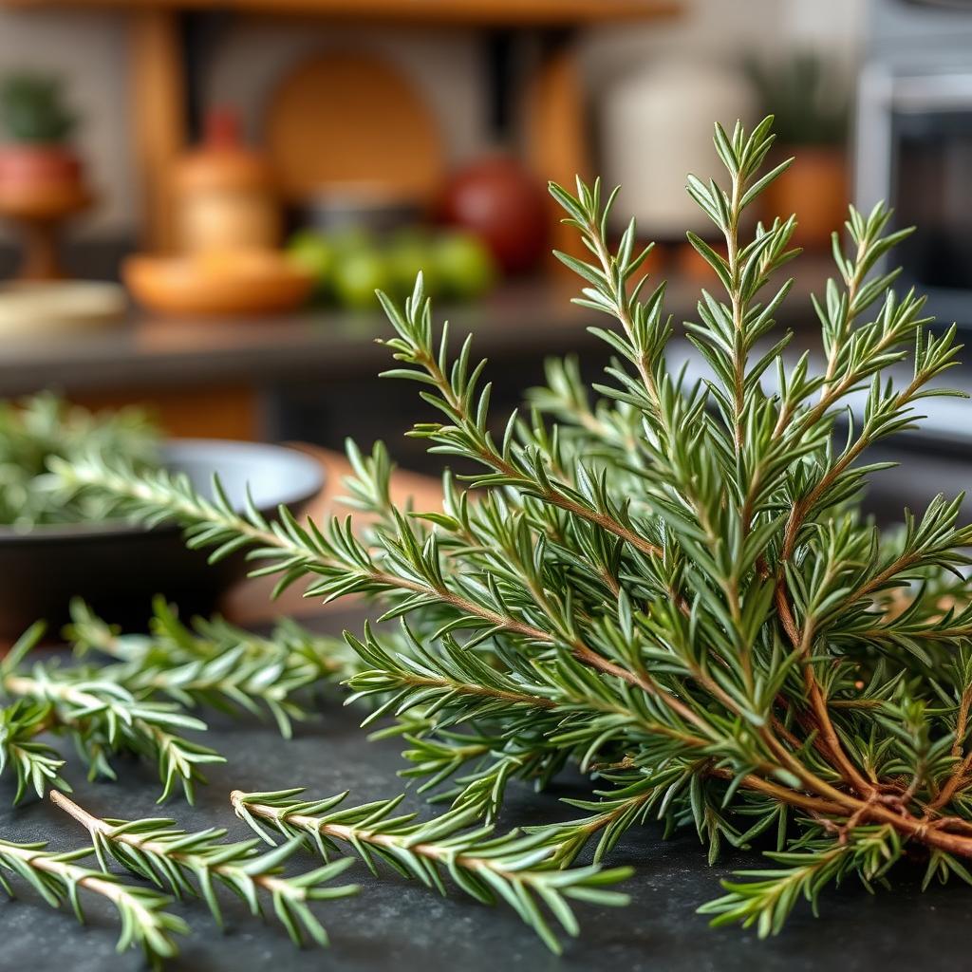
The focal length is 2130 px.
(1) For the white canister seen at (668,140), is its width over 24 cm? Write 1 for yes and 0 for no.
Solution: 0
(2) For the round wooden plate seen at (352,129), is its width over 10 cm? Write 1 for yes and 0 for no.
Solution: 1
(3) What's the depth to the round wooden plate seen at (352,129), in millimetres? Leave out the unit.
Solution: 2737
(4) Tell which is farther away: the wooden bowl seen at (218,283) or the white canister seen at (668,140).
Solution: white canister
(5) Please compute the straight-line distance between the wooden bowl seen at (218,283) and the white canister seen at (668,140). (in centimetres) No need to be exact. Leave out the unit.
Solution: 71
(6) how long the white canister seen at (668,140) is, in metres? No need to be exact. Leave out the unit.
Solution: 0.23
